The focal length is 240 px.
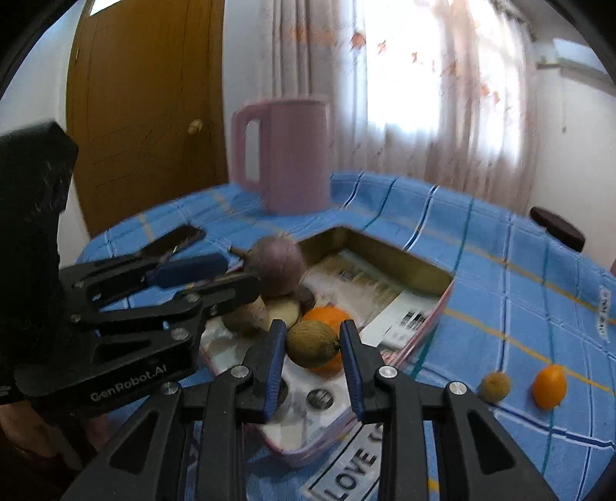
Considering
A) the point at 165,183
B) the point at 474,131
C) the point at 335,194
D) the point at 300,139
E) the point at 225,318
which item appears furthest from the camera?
the point at 474,131

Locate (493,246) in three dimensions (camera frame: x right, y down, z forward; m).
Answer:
(0.285, -0.029, 0.286)

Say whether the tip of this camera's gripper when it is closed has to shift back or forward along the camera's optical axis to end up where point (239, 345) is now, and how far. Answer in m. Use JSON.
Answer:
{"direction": "forward", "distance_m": 0.040}

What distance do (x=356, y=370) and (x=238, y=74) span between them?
1.104 metres

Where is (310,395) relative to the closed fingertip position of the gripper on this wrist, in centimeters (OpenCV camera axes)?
(-0.1, 5.4, 1.8)

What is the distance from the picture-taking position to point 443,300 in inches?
6.46

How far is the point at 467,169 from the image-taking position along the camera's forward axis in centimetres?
119.6

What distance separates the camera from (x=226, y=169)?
0.985 meters

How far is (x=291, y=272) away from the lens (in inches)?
6.87

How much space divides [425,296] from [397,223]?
18.6 cm

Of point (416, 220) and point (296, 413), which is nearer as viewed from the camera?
point (296, 413)

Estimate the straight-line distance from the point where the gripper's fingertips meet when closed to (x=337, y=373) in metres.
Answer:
0.058

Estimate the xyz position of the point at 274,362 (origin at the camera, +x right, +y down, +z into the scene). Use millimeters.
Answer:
(-14, 38, 88)

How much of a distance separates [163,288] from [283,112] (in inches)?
13.07

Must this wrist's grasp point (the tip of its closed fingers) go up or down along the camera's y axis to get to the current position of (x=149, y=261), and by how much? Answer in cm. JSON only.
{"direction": "up", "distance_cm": 3.9}

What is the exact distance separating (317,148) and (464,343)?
358 mm

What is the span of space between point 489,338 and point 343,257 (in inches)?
7.54

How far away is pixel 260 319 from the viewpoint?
0.161 m

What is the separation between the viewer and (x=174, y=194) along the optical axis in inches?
35.77

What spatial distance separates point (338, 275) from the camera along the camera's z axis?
0.862 ft

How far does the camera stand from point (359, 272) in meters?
0.265

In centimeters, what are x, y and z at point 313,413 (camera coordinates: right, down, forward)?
(0.2, 9.8, 13.5)

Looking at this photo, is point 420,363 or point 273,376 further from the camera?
point 420,363

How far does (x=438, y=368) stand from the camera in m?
0.158

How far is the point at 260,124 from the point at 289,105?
0.209ft

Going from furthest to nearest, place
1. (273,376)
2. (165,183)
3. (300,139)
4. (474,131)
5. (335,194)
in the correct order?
(474,131)
(165,183)
(335,194)
(300,139)
(273,376)

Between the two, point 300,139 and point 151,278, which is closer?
point 151,278
